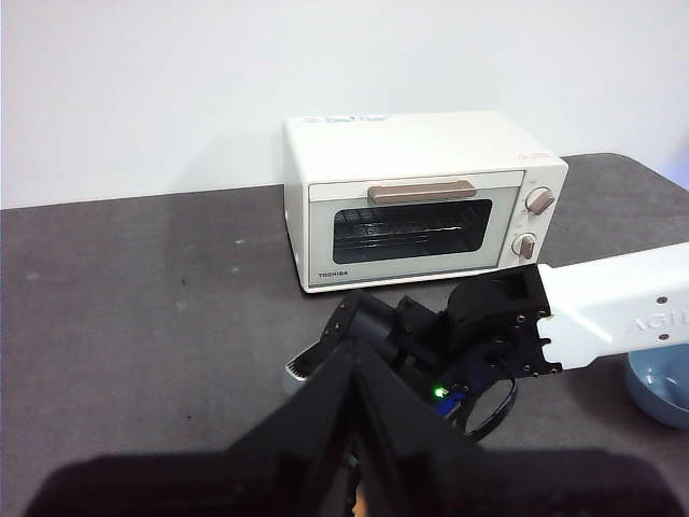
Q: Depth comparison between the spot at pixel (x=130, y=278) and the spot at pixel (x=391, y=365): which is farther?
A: The spot at pixel (x=130, y=278), it's more distant.
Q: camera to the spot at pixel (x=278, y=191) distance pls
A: About 95.9 cm from the camera.
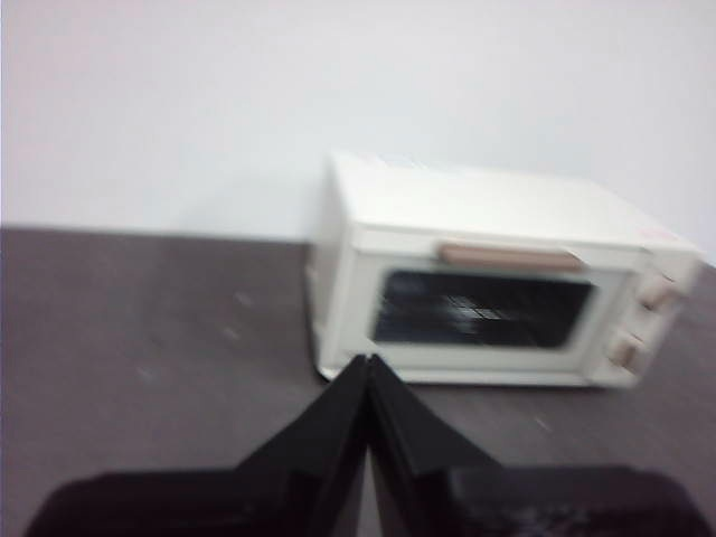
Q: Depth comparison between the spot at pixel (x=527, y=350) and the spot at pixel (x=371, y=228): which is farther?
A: The spot at pixel (x=527, y=350), it's more distant.
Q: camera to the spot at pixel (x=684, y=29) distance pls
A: About 78.7 cm from the camera.
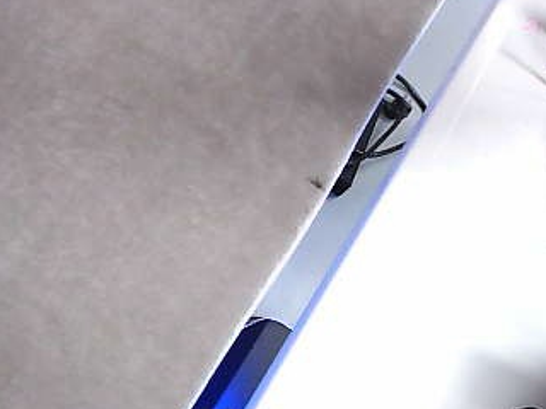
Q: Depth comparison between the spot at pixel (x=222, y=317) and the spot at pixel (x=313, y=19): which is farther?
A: The spot at pixel (x=313, y=19), it's more distant.
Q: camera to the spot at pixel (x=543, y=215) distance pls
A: About 48.7 cm from the camera.
